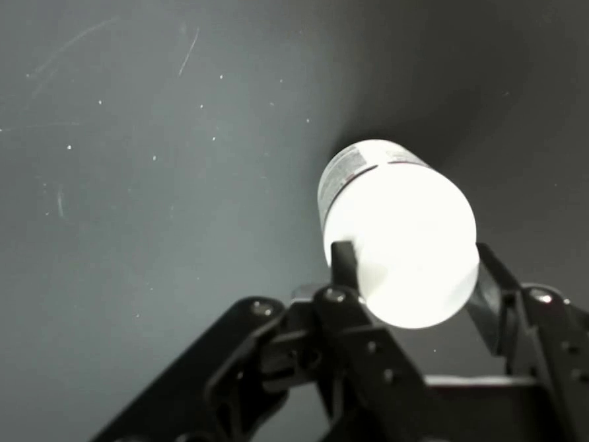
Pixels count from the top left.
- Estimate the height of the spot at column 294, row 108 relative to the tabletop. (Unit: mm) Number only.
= 0
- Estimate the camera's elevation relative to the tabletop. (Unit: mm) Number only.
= 259
